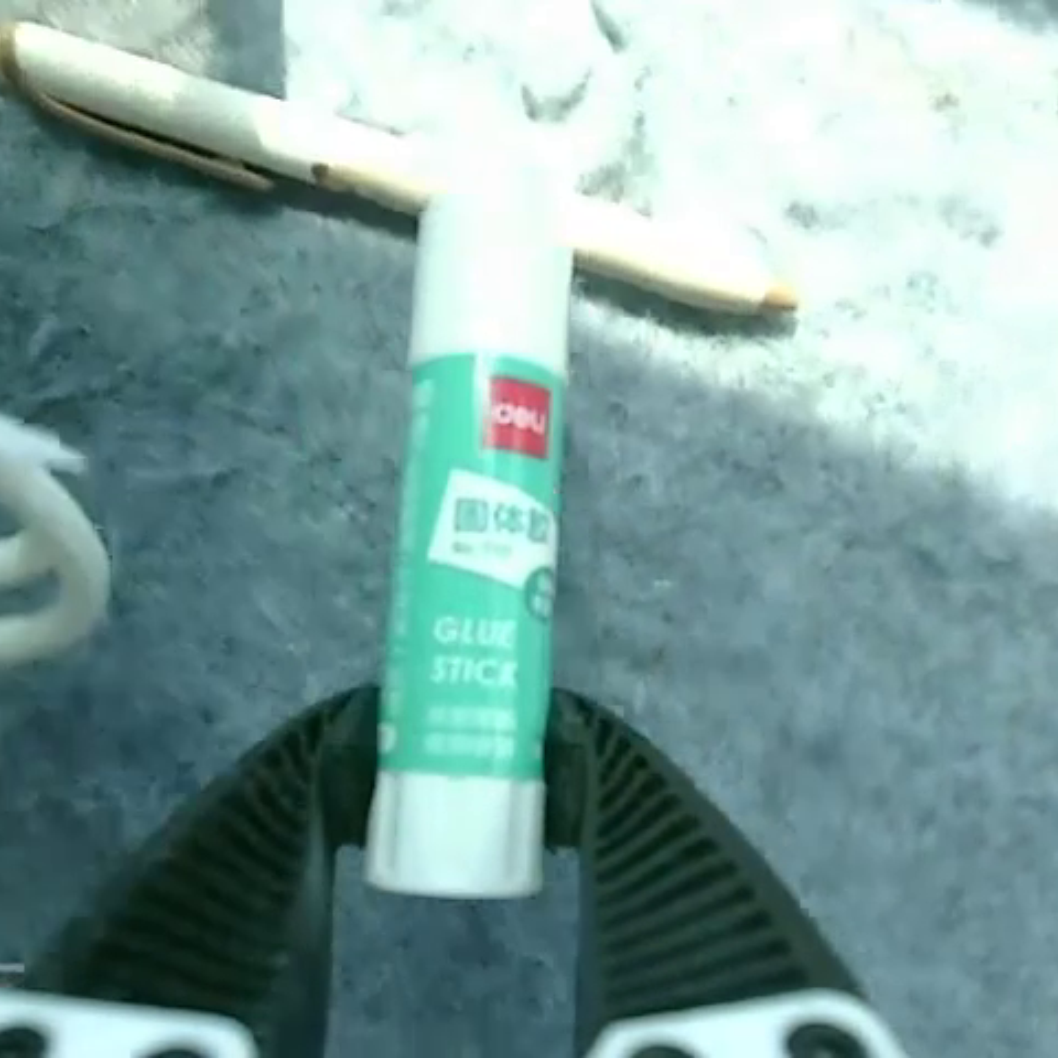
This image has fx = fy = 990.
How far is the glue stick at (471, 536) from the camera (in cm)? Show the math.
True span ~ 8.6 cm
Opposite edges: (452, 896), (490, 194)
Span in the image = sqrt((490 - 452)**2 + (896 - 194)**2) = 703 px
Distance from the camera = focal length * true span / span in the image = 990 * 8.6 / 703 = 12.1 cm
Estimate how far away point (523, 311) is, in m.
0.126
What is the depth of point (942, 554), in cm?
15.7
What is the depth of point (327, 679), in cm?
15.7
